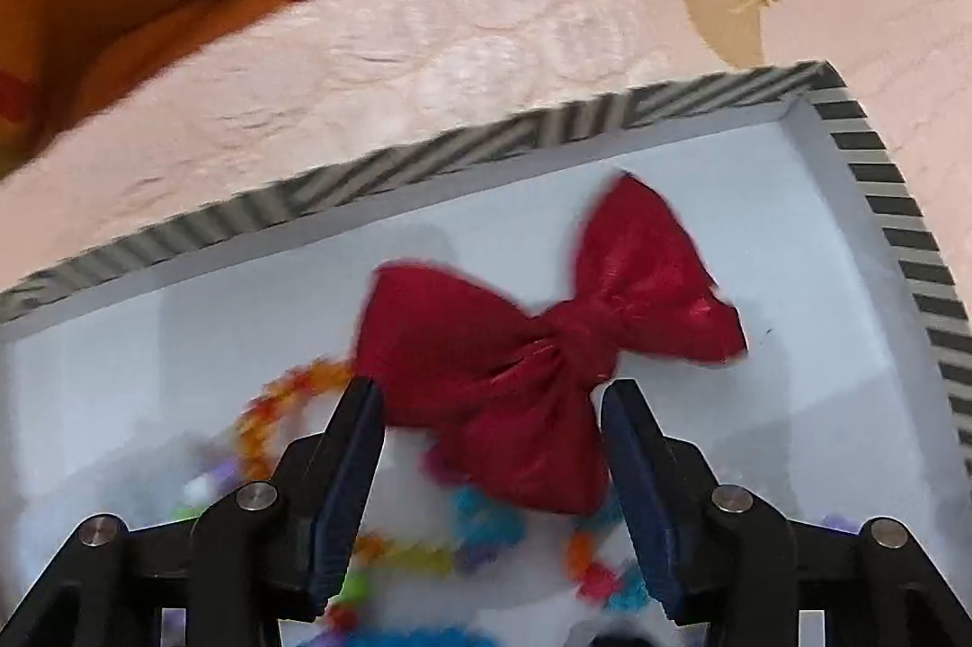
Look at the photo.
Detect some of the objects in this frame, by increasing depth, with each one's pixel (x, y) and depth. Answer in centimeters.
1. multicolored beaded bracelet: [198, 493]; 11.4 cm
2. multicolored beaded bracelet: [598, 584]; 13.0 cm
3. red hair bow: [503, 391]; 13.4 cm
4. multicolored beaded bracelet: [486, 527]; 13.6 cm
5. orange beaded bracelet: [287, 395]; 14.3 cm

